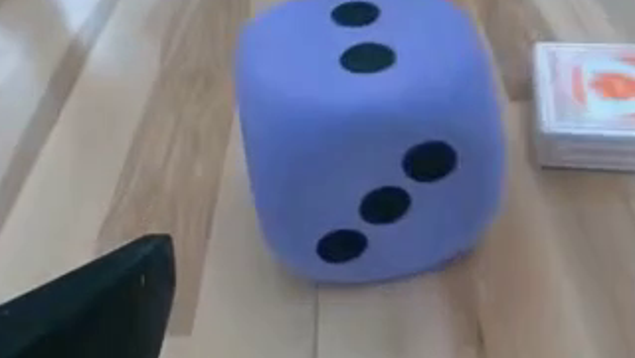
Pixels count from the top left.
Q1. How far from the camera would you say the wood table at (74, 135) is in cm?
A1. The z-distance from the camera to the wood table at (74, 135) is 31.7 cm.

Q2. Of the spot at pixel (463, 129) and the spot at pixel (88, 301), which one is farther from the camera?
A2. When the spot at pixel (88, 301) and the spot at pixel (463, 129) are compared by camera distance, the farther is the spot at pixel (463, 129).

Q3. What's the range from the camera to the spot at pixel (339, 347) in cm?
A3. The depth of the spot at pixel (339, 347) is 21.6 cm.

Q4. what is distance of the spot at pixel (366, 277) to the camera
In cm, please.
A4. Relative to the camera, the spot at pixel (366, 277) sits at a depth of 22.6 cm.

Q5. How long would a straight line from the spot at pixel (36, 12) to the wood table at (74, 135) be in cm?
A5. The distance of the spot at pixel (36, 12) from the wood table at (74, 135) is about 14.5 cm.

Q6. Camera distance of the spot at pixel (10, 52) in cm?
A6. The spot at pixel (10, 52) has a depth from the camera of 38.3 cm.

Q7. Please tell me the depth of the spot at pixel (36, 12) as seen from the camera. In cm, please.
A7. Looking through the camera, the spot at pixel (36, 12) is about 41.6 cm away.

